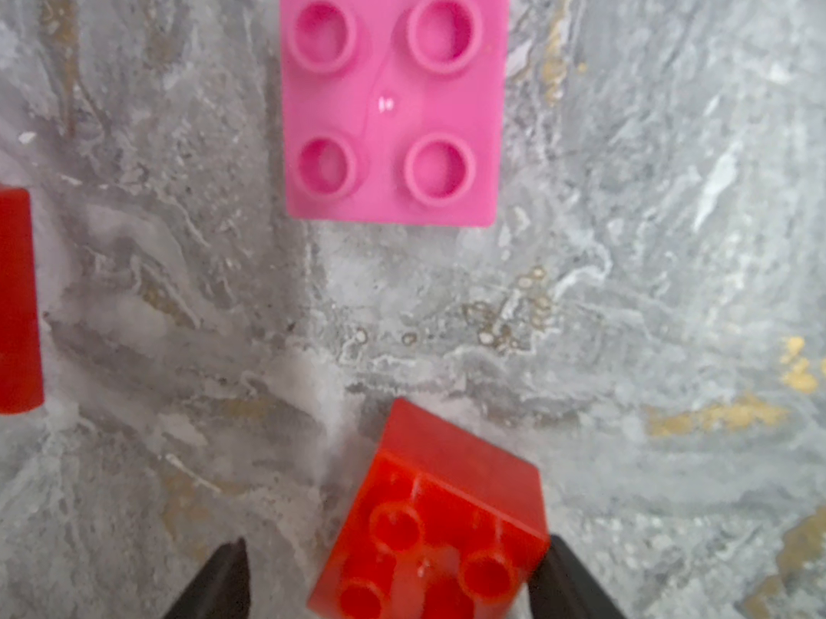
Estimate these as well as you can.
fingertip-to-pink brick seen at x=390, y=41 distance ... 3.3 inches
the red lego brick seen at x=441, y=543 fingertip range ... 0.6 inches
